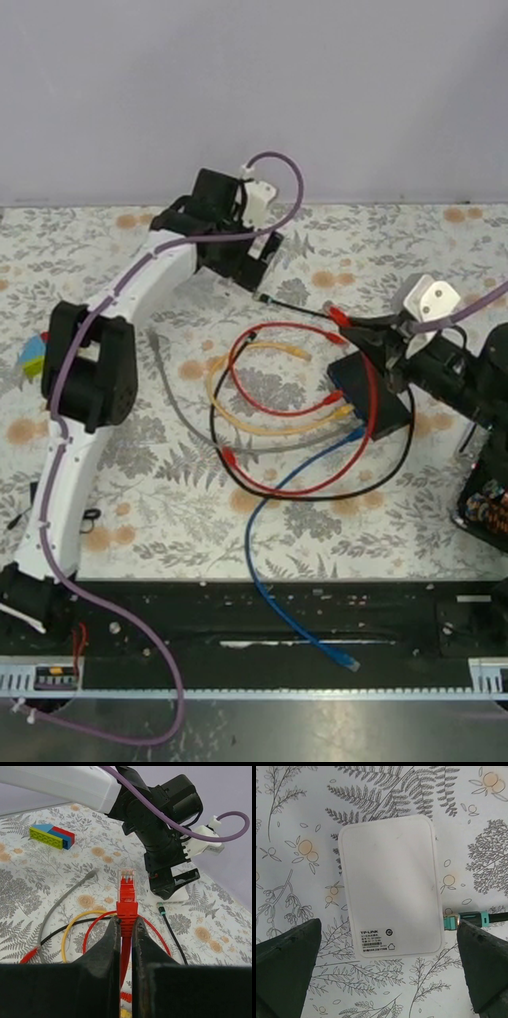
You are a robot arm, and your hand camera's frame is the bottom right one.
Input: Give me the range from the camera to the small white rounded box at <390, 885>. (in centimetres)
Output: I'd estimate 16.6 cm.
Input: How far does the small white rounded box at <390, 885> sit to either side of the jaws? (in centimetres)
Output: 0.2 cm right, more or less.
